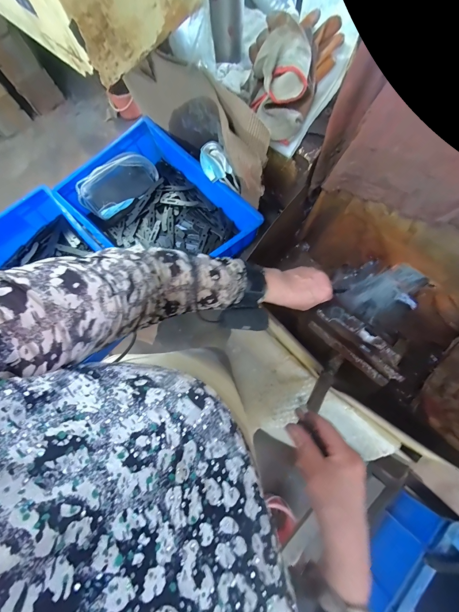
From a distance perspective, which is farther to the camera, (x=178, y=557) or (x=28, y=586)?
(x=178, y=557)

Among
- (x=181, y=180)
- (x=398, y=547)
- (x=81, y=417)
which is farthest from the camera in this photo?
(x=181, y=180)

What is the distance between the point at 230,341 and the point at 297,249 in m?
0.286

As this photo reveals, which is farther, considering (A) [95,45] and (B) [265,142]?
(B) [265,142]

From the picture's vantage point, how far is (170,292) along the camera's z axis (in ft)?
0.950

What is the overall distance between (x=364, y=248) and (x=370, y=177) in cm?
15.2

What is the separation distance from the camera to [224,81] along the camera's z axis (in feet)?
1.357

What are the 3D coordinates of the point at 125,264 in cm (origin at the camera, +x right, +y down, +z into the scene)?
(-9.9, -4.0, 24.4)

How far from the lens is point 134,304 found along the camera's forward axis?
0.246m

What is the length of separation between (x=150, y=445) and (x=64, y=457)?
4.7cm

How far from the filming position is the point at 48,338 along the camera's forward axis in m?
0.163

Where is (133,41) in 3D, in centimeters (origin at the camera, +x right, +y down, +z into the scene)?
(-11.8, -32.6, 31.4)

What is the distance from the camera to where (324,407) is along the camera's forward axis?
20.23 inches

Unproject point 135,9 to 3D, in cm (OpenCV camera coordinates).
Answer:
(-11.0, -34.4, 29.6)

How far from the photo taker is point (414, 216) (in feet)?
1.195

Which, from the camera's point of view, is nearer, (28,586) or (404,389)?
(28,586)

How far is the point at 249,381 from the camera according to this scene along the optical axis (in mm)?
594

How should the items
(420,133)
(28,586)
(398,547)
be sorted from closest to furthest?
(28,586)
(420,133)
(398,547)

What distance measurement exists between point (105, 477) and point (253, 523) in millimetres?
111

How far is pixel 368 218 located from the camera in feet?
1.377

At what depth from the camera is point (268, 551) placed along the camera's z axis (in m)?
0.181

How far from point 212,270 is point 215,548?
0.249 m

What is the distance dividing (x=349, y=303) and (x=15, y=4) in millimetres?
669
